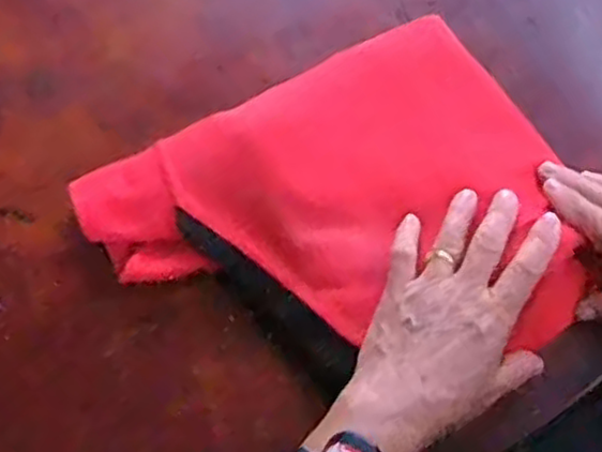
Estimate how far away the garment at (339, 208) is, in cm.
47.5
